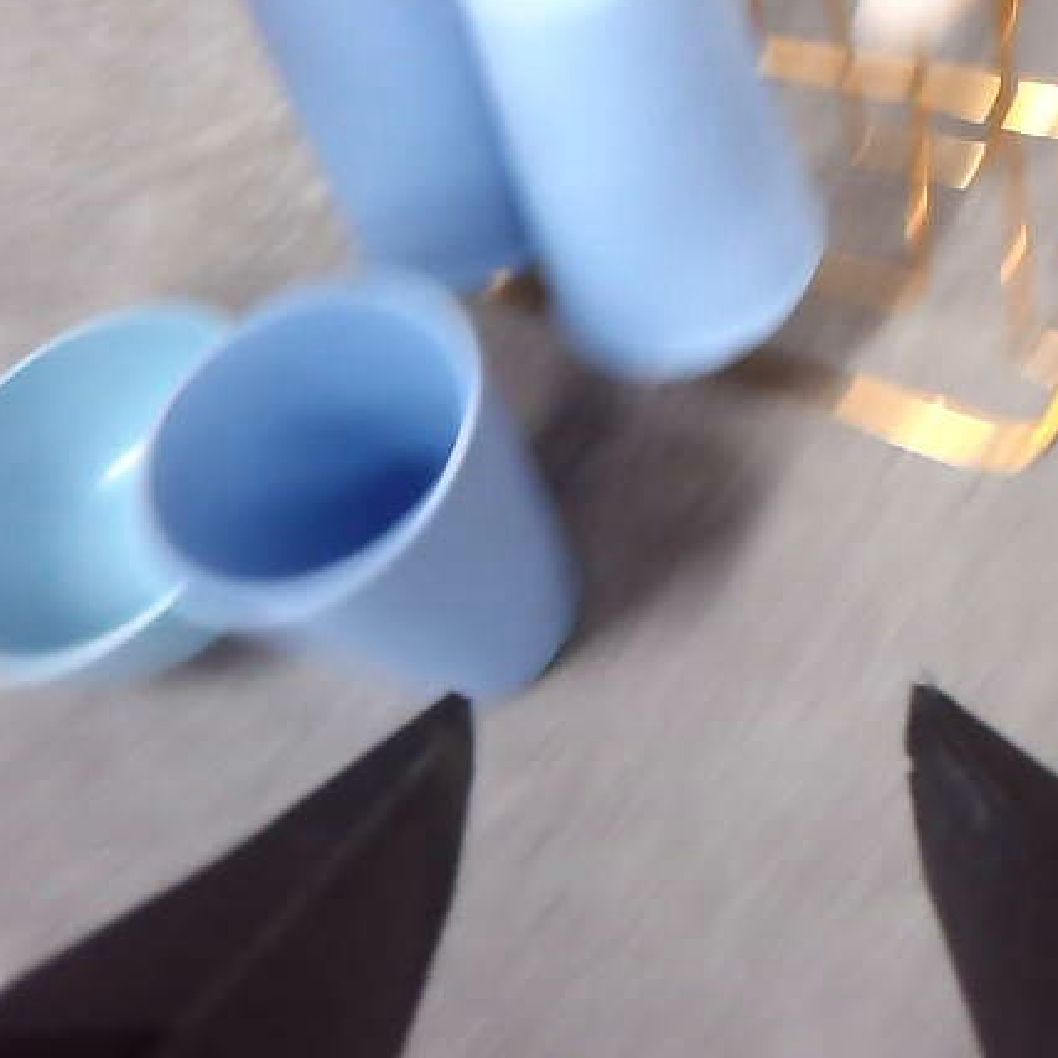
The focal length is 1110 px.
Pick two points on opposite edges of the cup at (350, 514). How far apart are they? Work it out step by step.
Actual size ≈ 8.0 cm
Endpoints: (186, 589), (518, 439)
Size in the image = √((518 − 186)² + (589 − 439)²) = 364 px
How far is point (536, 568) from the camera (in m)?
0.292
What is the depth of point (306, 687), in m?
0.347
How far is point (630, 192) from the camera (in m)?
0.275
